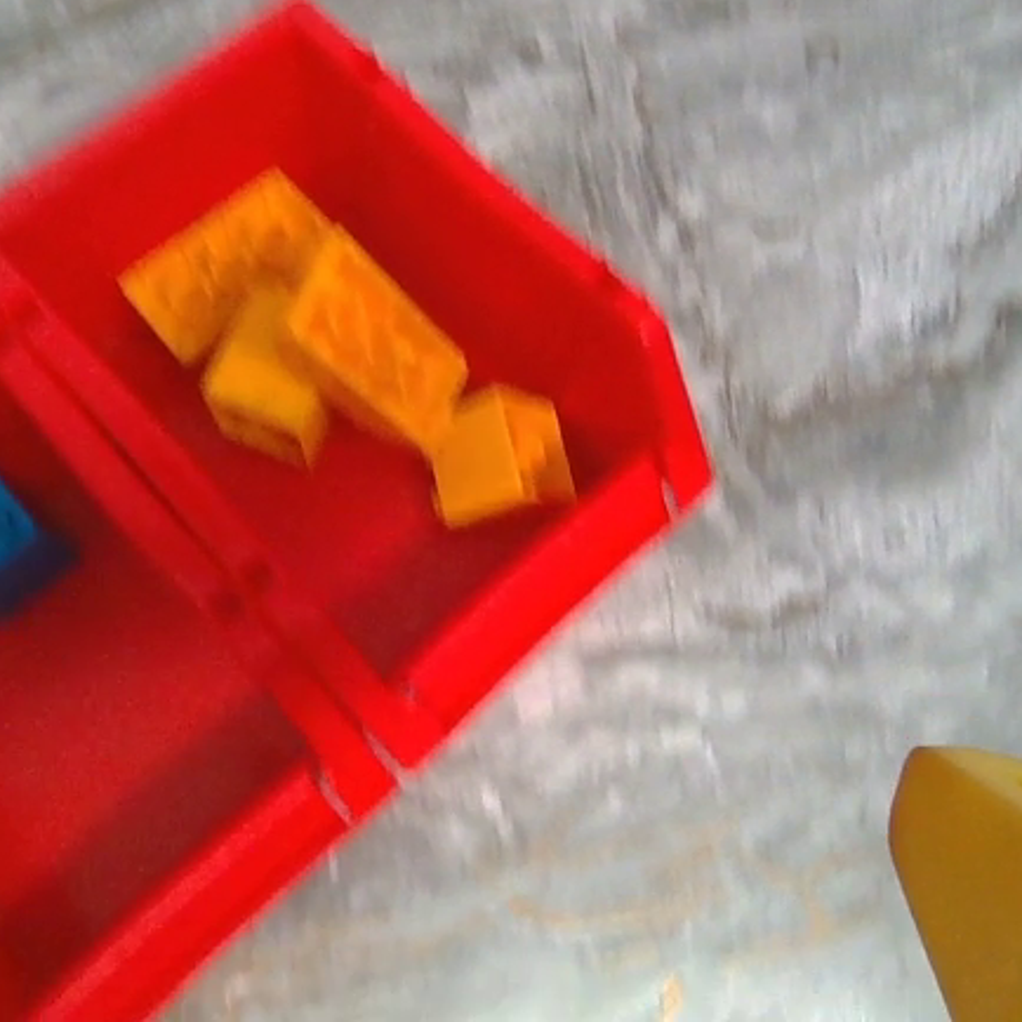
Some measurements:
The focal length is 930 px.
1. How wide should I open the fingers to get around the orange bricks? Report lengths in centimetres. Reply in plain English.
I'd say 3.6 cm.
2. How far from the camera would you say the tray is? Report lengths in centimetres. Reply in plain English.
Looks like 24.6 cm.
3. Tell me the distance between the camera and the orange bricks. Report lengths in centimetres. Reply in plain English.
About 25.0 cm from the camera.
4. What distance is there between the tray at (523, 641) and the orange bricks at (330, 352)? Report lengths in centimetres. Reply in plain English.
roughly 9.3 cm
